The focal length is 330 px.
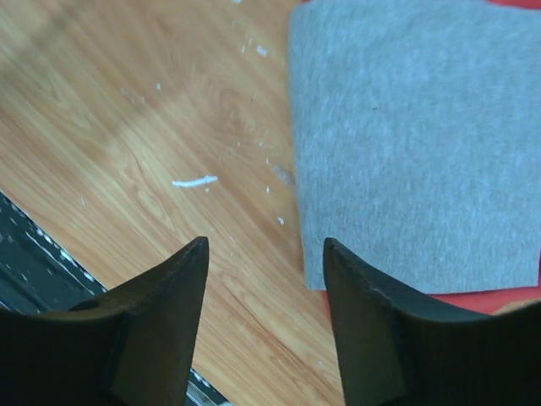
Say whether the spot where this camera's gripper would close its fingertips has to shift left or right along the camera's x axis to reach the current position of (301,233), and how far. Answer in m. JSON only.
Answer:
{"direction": "right", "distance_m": 0.030}

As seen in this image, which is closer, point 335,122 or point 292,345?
point 335,122

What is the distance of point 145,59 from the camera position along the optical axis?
23.4cm

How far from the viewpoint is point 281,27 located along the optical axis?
23.5cm

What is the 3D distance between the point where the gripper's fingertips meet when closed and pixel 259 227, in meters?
0.11

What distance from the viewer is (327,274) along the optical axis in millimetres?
138

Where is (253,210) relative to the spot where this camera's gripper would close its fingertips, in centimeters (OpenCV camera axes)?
(-0.5, -1.3, 10.4)

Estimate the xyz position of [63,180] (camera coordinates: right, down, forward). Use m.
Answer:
(-0.152, -0.015, 0.243)

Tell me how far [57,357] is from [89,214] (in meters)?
0.23

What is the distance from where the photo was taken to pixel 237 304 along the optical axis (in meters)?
0.26

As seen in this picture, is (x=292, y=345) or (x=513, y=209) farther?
(x=292, y=345)

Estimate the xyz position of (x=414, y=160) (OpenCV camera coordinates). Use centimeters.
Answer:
(9.6, -2.7, 21.4)

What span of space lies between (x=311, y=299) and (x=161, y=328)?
0.20m

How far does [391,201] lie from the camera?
221 millimetres

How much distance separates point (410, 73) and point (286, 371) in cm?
24.6

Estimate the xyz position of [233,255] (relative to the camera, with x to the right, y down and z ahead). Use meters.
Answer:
(-0.027, 0.042, 0.257)

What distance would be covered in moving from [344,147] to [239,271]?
0.12m

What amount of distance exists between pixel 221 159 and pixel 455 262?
0.18m

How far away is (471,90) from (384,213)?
0.316ft

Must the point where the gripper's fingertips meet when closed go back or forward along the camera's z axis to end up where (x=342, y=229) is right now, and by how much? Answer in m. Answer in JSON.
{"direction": "forward", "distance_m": 0.079}

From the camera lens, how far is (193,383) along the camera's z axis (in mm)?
272

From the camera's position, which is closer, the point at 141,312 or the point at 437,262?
the point at 141,312

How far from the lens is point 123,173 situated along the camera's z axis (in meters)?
0.24

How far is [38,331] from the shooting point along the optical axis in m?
0.04

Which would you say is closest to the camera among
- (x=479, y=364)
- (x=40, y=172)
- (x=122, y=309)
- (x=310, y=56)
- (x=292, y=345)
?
(x=479, y=364)

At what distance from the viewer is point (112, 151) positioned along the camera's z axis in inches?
9.51

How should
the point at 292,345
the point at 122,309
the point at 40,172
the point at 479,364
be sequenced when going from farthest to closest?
1. the point at 292,345
2. the point at 40,172
3. the point at 122,309
4. the point at 479,364
